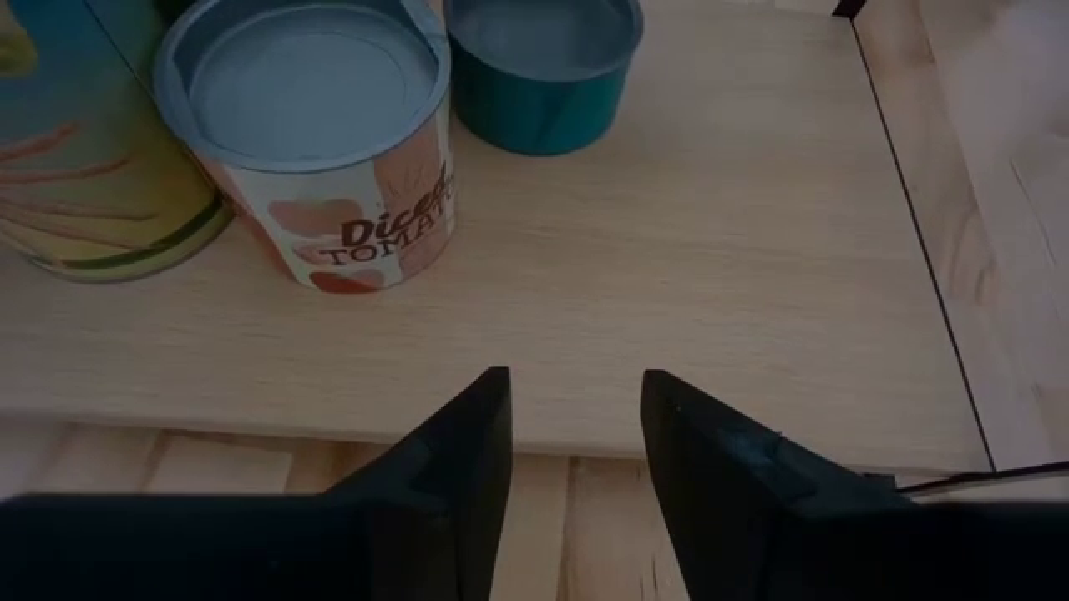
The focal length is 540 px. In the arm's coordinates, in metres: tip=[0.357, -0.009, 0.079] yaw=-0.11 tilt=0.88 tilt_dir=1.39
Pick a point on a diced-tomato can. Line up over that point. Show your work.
Diced-tomato can: at (319, 134)
Going straight down, the gripper lands at: (560, 458)
Gap right in the image ~ -0.062 m
Gap up in the image ~ 0.059 m
Image right, in the arm's axes = (cos(yaw), sin(yaw)) = (cos(-0.11), sin(-0.11)) = (0.994, -0.110)
Image up, in the arm's axes = (-sin(yaw), cos(yaw)) = (0.110, 0.994)
Move = gap right * image right + gap up * image up = -0.062 * (0.994, -0.110) + 0.059 * (0.110, 0.994) = (-0.055, 0.065) m
New position = tip + move = (0.357, -0.009) + (-0.055, 0.065) = (0.302, 0.056) m
Length of the move = sqrt((-0.055)**2 + 0.065**2) = 0.085 m
Lined up before moving (within 0.02 m)? 0.085 >= 0.02, so no
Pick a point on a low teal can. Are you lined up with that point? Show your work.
Low teal can: at (543, 69)
Going straight down, the gripper lands at: (560, 458)
Gap right in the image ~ -0.008 m
Gap up in the image ~ 0.115 m
Image right, in the arm's axes = (cos(yaw), sin(yaw)) = (cos(-0.11), sin(-0.11)) = (0.994, -0.110)
Image up, in the arm's axes = (-sin(yaw), cos(yaw)) = (0.110, 0.994)
Move = gap right * image right + gap up * image up = -0.008 * (0.994, -0.110) + 0.115 * (0.110, 0.994) = (0.005, 0.115) m
New position = tip + move = (0.357, -0.009) + (0.005, 0.115) = (0.362, 0.106) m
Length of the move = sqrt(0.005**2 + 0.115**2) = 0.115 m
Lined up (within 0.02 m)? 0.115 >= 0.02, so no
